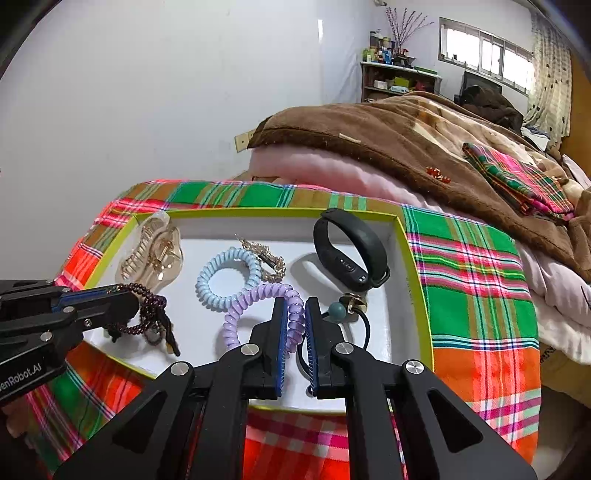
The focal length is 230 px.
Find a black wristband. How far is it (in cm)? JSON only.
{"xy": [354, 277], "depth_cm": 16.5}
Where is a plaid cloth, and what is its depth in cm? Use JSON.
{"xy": [481, 310], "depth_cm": 14.1}
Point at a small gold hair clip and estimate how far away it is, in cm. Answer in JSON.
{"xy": [261, 250], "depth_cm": 19.4}
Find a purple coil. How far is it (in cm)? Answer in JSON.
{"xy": [269, 290], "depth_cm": 13.8}
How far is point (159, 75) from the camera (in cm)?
56.8
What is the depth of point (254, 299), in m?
0.14
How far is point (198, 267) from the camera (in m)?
0.20
